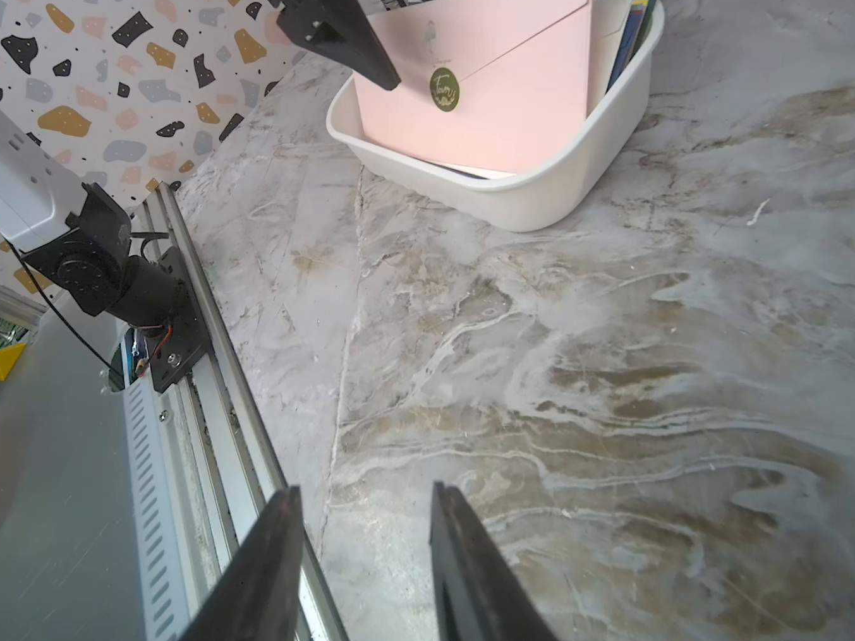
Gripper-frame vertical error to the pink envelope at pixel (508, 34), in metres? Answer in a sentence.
The up/down move of the end effector in its own frame that lines it up with the pink envelope at pixel (508, 34) is 0.091 m up.
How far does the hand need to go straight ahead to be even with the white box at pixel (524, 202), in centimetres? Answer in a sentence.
Only counting the approach direction, the white box at pixel (524, 202) is forward of the fingertip plane by 18.3 cm.
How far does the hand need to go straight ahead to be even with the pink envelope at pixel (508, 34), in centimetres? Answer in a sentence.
Only counting the approach direction, the pink envelope at pixel (508, 34) is forward of the fingertip plane by 24.1 cm.
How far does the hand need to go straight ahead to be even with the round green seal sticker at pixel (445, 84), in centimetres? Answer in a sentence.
Only counting the approach direction, the round green seal sticker at pixel (445, 84) is forward of the fingertip plane by 28.3 cm.
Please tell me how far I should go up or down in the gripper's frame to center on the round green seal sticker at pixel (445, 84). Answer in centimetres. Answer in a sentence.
The gripper's vertical error to the round green seal sticker at pixel (445, 84), expressed in its own frame, is 6.0 cm up.
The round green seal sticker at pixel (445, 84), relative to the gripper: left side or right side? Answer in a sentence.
To grasp the round green seal sticker at pixel (445, 84), the jaws have to slide right.
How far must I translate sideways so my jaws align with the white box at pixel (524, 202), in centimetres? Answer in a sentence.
The lateral shift required before the jaws line up with the white box at pixel (524, 202) is 9.3 cm to the right.
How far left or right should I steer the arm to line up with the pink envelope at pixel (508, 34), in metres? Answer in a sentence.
With respect to the gripper tips, the lateral displacement of the pink envelope at pixel (508, 34) is 0.087 m to the right.
